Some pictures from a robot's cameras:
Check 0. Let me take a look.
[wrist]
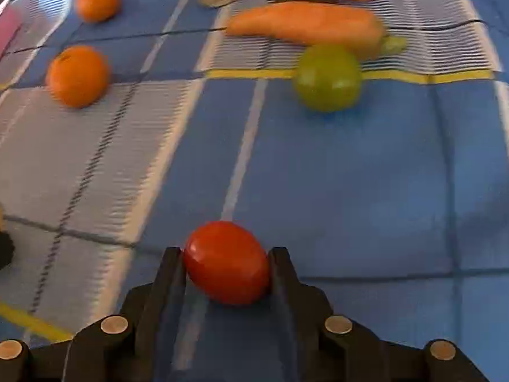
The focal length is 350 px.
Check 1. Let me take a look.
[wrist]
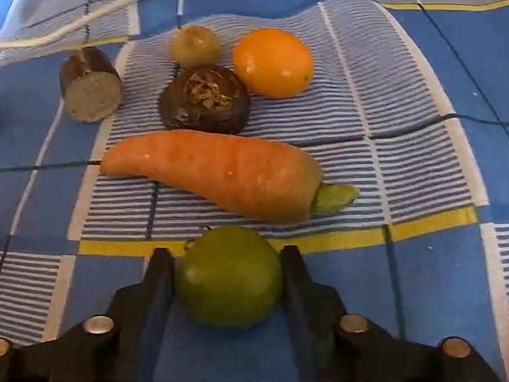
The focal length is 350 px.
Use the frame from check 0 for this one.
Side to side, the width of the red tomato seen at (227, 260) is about 31 millimeters.
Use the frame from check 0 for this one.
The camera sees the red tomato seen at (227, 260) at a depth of 106 millimeters.
